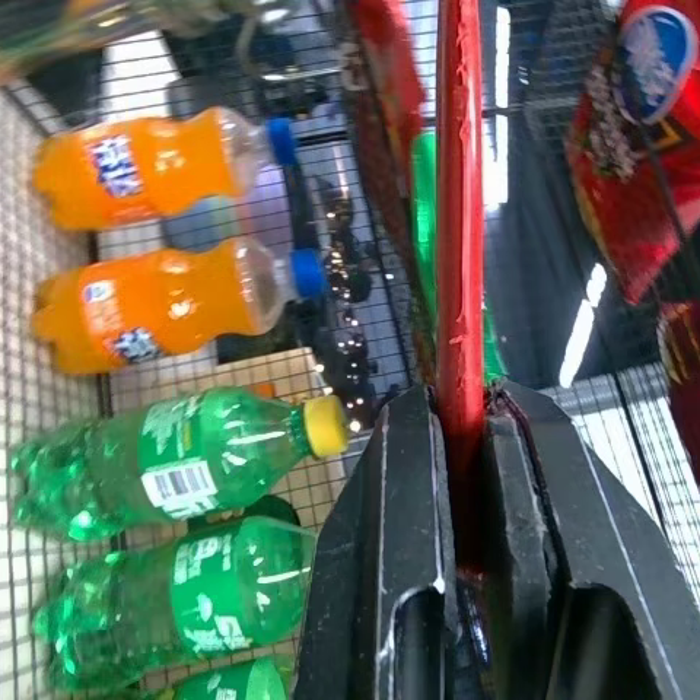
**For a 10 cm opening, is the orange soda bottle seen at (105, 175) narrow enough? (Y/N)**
Y

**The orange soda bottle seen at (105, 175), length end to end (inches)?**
6.2

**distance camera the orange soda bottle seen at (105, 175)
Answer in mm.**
339

